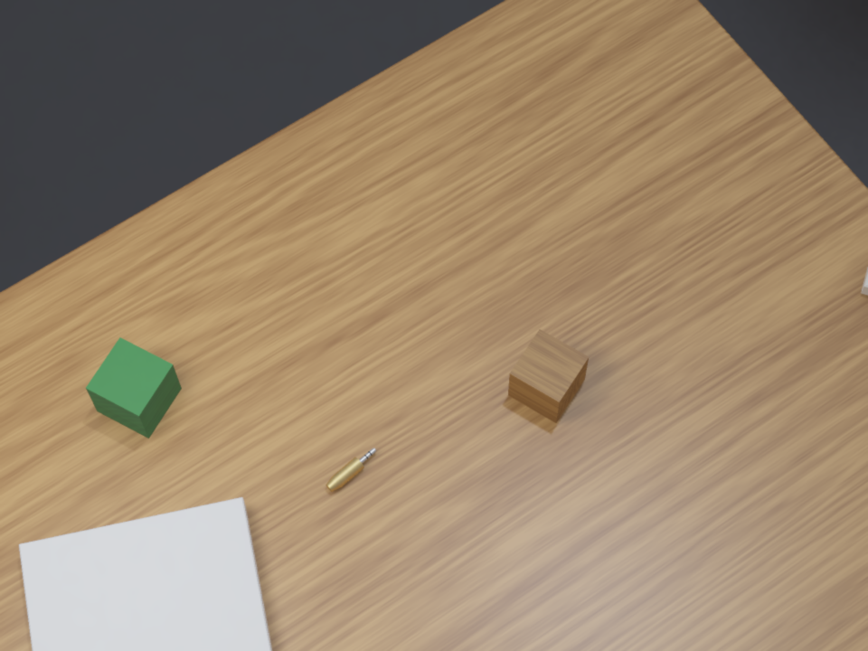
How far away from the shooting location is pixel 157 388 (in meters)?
1.161

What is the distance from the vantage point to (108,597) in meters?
1.123

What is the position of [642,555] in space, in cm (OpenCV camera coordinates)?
(13.7, 15.1, 115.2)

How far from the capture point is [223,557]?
1134 mm

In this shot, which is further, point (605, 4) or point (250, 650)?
point (605, 4)

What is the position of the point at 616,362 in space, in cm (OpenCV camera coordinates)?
(12.6, 2.5, 121.0)

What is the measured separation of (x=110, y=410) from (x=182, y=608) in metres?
0.148

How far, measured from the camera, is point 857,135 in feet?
6.804

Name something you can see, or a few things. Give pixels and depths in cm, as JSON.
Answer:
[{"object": "block", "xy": [547, 375], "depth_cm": 116.5}, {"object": "cube", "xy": [134, 387], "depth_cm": 116.0}]

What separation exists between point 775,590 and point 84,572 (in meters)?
0.448

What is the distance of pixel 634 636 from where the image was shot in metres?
1.130

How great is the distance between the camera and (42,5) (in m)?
2.161

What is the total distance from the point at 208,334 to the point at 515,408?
0.722 ft

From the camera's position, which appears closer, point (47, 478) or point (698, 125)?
point (47, 478)

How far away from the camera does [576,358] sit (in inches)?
46.05

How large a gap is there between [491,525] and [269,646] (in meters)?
0.167

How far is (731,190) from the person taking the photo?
49.82 inches

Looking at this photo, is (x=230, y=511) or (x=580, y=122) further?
(x=580, y=122)
